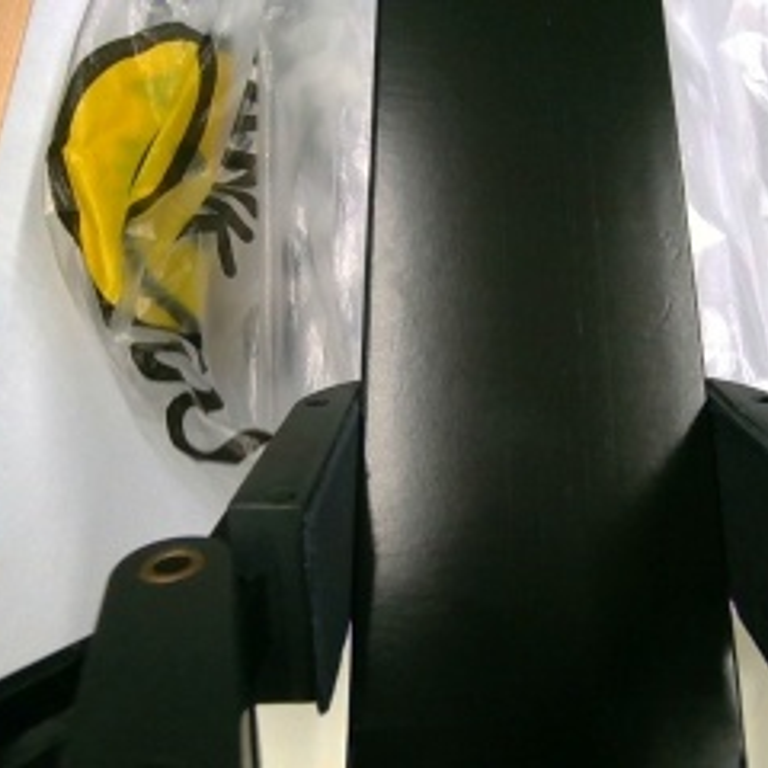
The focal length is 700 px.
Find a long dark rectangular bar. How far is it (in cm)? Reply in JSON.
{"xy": [545, 622], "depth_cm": 8.4}
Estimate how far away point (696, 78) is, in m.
0.283
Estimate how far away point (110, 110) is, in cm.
21.4
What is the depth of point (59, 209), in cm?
20.1
